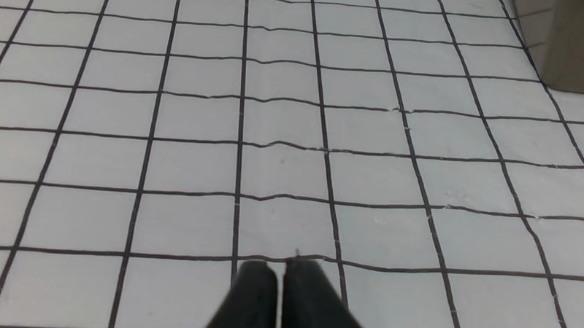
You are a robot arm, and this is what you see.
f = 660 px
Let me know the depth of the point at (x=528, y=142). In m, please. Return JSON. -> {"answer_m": 0.381}
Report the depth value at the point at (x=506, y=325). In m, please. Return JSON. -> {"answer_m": 0.287}
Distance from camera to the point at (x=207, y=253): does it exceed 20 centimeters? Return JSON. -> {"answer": true}
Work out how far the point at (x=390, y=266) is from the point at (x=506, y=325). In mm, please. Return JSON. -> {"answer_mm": 54}
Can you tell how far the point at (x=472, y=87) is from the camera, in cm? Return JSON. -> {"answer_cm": 41.5}
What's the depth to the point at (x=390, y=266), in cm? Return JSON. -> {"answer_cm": 30.3}
